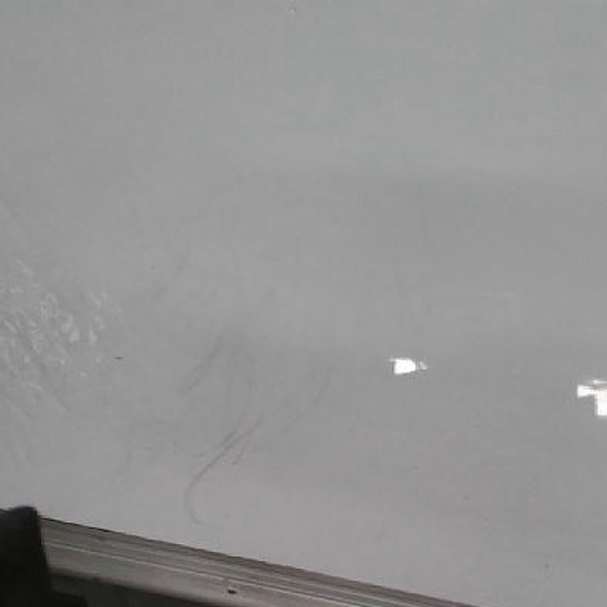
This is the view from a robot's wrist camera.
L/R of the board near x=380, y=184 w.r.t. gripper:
right
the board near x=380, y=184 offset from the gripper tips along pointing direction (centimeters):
17
